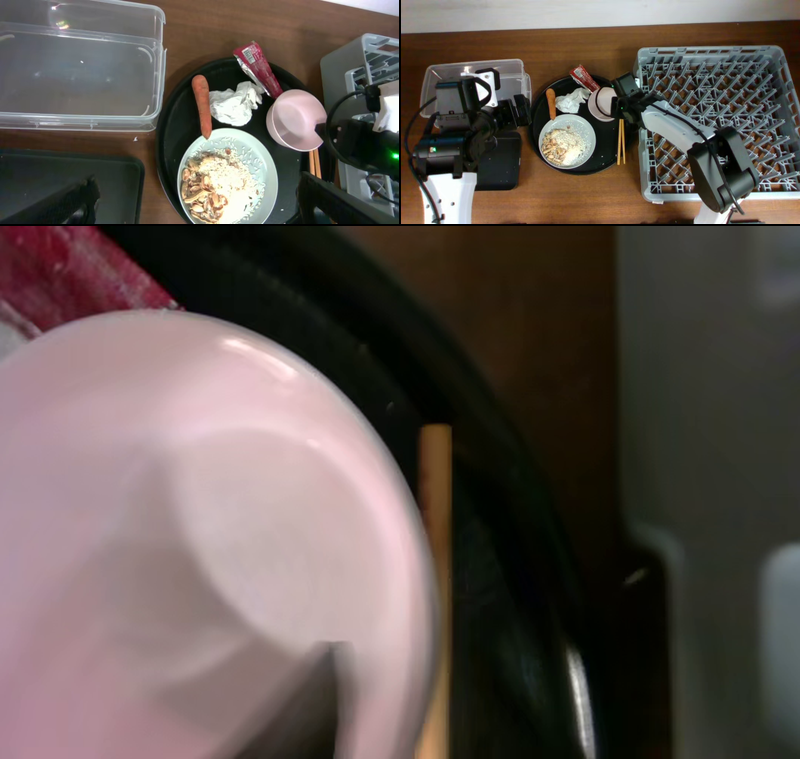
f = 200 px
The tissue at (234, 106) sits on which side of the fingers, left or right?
right

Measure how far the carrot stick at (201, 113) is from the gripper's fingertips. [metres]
0.274

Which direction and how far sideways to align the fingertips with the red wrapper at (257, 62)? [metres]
0.118 right

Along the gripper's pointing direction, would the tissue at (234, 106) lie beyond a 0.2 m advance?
Yes

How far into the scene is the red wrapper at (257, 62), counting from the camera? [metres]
0.418

